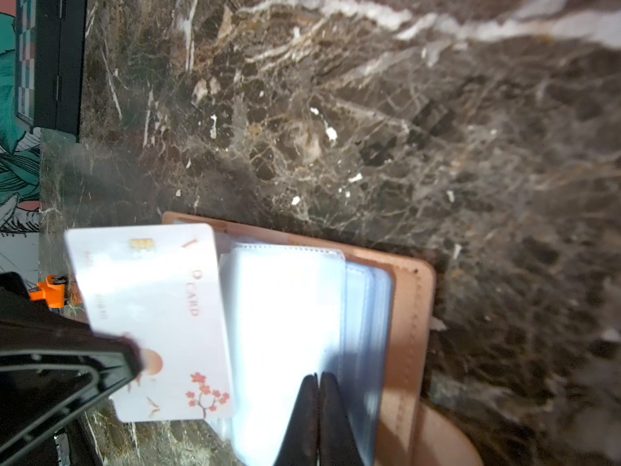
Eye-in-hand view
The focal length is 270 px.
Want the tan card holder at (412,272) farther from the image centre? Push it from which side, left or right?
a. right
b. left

b.

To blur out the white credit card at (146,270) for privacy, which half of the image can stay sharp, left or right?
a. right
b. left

a.

